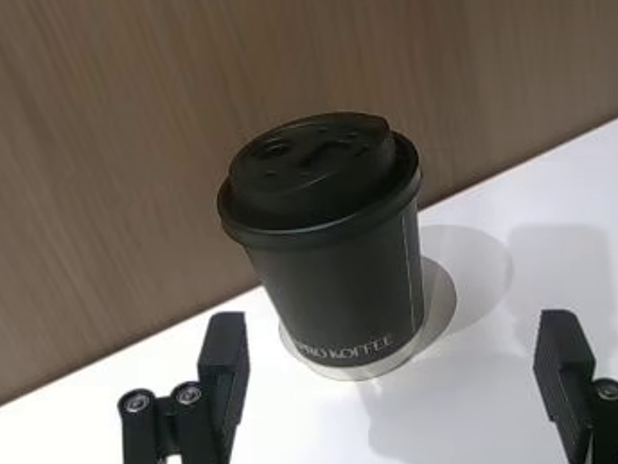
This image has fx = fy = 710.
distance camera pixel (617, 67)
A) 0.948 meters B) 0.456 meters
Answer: B
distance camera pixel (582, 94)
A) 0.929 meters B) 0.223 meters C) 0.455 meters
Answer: C
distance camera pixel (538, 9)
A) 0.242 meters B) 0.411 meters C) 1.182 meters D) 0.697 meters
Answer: B
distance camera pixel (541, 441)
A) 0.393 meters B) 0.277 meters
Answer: B
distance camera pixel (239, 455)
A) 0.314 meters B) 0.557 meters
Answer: A
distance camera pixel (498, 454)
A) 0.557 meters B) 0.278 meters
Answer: B
